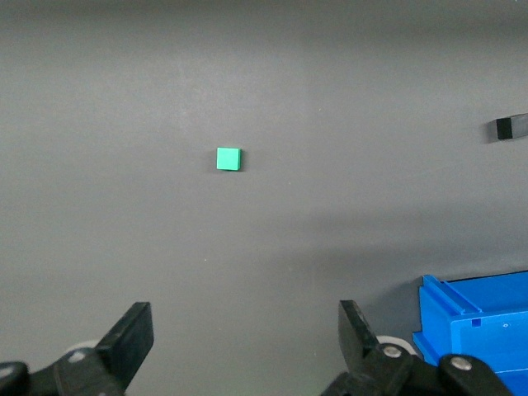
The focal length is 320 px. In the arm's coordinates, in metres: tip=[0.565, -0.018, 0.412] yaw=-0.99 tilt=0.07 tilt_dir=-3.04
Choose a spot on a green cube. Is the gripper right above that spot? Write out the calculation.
Green cube: at (228, 157)
Spot straight below the gripper: (268, 201)
Offset right in the picture ≈ -0.066 m
Offset up in the picture ≈ 0.080 m
Picture right, in the arm's axes = (cos(yaw), sin(yaw)) = (cos(-0.99), sin(-0.99)) = (0.549, -0.836)
Picture up, in the arm's axes = (-sin(yaw), cos(yaw)) = (0.836, 0.549)
Move = offset right × picture right + offset up × picture up = -0.066 × (0.549, -0.836) + 0.080 × (0.836, 0.549) = (0.031, 0.099) m
Goal = tip + move = (0.565, -0.018) + (0.031, 0.099) = (0.596, 0.081) m
Distance to move = √(0.031² + 0.099²) = 0.104 m
Lined up (within 0.02 m)? 0.104 ≥ 0.02, so no
